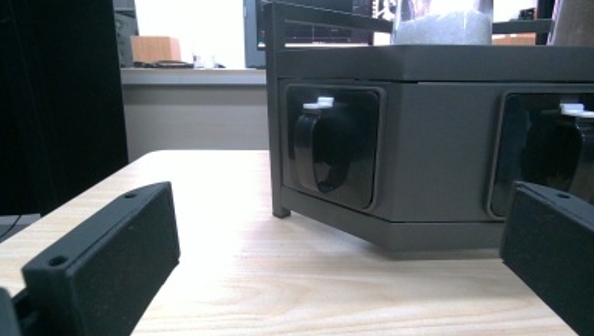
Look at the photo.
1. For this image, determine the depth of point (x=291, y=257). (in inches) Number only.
9.9
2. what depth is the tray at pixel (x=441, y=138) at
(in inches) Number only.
8.1
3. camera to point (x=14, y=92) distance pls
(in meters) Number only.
1.172
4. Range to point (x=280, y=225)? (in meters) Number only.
0.306
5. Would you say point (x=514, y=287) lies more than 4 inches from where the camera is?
Yes
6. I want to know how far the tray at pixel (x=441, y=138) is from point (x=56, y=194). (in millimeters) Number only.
1456
